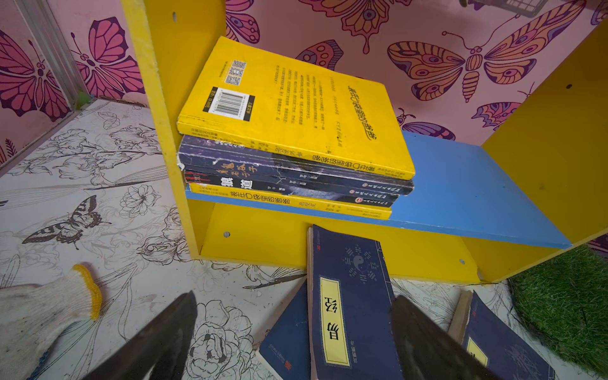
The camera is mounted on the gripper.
Say the depth of the yellow book near [269, 102]. I need it in millimeters. Roughly is fine. Return JSON. -> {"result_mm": 197}
tcp to the dark book near [201, 152] along the approach axis, how far
I need it in millimeters. Roughly is fine. Return JSON. -> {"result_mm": 95}
Looking at the image, is the yellow book near [269, 102] situated on the gripper's left or right? Return JSON. -> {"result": "left"}
the navy book near [283, 351] relative to the jaws, all three axes please
I need it in millimeters. Roughly is fine. Return JSON. Positive means right and down and forward. -> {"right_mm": -12, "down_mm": 181, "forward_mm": 75}
Which way is the dark book near [201, 152] from the fingertips, left or right, and how far? I need it in millimeters. Roughly is fine. Return JSON. Positive means right. -> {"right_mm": -71}
